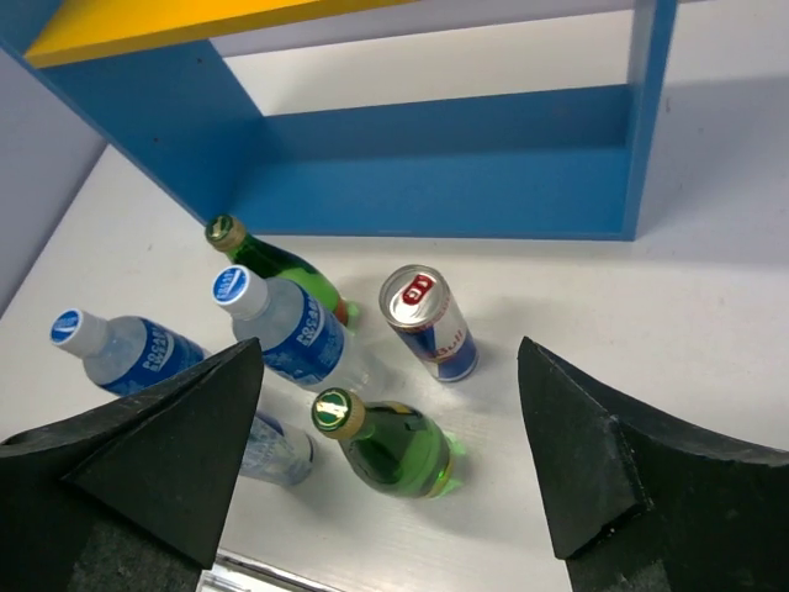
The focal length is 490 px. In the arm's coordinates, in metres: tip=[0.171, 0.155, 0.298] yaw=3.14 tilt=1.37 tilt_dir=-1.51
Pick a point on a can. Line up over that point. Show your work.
Can: at (421, 308)
Going straight down, the gripper lands at: (510, 476)
Gap right in the picture ≈ -0.037 m
Gap up in the picture ≈ 0.098 m
Picture right, in the arm's axes = (cos(yaw), sin(yaw)) = (cos(3.14), sin(3.14)) = (-1.000, 0.002)
Picture up, in the arm's axes = (-sin(yaw), cos(yaw)) = (-0.002, -1.000)
Move = gap right · picture right + gap up · picture up = -0.037 · (-1.000, 0.002) + 0.098 · (-0.002, -1.000) = (0.037, -0.098) m
Goal = tip + move = (0.171, 0.155) + (0.037, -0.098) = (0.208, 0.057) m
Length of the move = √(0.037² + (-0.098)²) = 0.105 m
Lined up before moving (within 0.02 m)? 0.105 ≥ 0.02, so no
